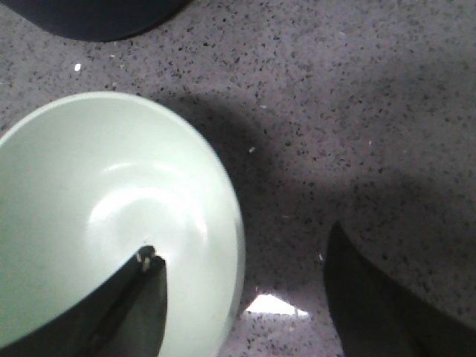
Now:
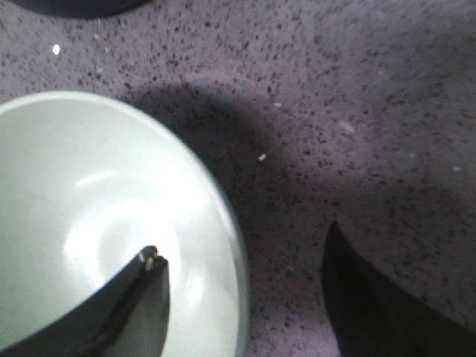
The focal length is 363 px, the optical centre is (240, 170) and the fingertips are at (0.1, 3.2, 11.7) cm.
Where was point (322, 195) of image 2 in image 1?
[301, 178]
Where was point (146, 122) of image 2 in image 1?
[168, 115]
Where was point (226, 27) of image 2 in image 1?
[220, 46]
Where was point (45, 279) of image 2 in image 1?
[68, 259]
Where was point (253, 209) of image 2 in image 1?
[245, 192]
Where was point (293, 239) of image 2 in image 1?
[279, 215]
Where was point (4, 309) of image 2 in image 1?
[33, 286]
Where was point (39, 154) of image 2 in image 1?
[70, 147]
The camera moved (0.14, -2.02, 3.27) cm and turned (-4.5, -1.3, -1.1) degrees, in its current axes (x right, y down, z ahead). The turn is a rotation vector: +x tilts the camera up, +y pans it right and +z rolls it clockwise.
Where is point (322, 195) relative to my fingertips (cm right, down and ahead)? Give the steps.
Match in image 1: (301, 178)
Lens distortion: small
Corrected for the turn = (301, 178) rotated by (4.5, 1.3, 1.1) degrees = (310, 151)
Parallax in y = 151 − 195 = -44 px
Pixels from centre = 151 − 170 = -19 px
Depth = (focal length × move down − pixels from centre × move ahead) / parallax = (363 × (-2.02) − (-19) × 3.27) / (-44) = (-733.26 − (-62.13)) / (-44) = -671.13 / (-44) = 15.3 cm
Right of the camera = (x − centre x) × depth / focal length = (322 − 240) × 15.3 / 363 = 3.5 cm
Down from the camera = (y − centre y) × depth / focal length = (195 − 170) × 15.3 / 363 = 1.1 cm
From the fingertips = (right, down, depth) − fingertips = (3.5, 1.1, 15.3) − (0.1, 3.2, 11.7) = (3.4, -2.1, 3.6) cm
Between the fingers? no
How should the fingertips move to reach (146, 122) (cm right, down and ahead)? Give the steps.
Match in image 1: (168, 115)
Lens distortion: small
Corrected for the turn = (168, 115) rotated by (4.5, 1.3, 1.1) degrees = (177, 84)
Parallax in y = 84 − 122 = -38 px
Pixels from centre = 84 − 170 = -86 px
Depth = (focal length × move down − pixels from centre × move ahead) / parallax = (363 × (-2.02) − (-86) × 3.27) / (-38) = (-733.26 − (-281.22)) / (-38) = -452.04 / (-38) = 11.9 cm
Right of the camera = (x − centre x) × depth / focal length = (146 − 240) × 11.9 / 363 = -3.1 cm
Down from the camera = (y − centre y) × depth / focal length = (122 − 170) × 11.9 / 363 = -1.6 cm
From the fingertips = (right, down, depth) − fingertips = (-3.1, -1.6, 11.9) − (0.1, 3.2, 11.7) = (-3.2, -4.8, 0.2) cm
Between the fingers? no
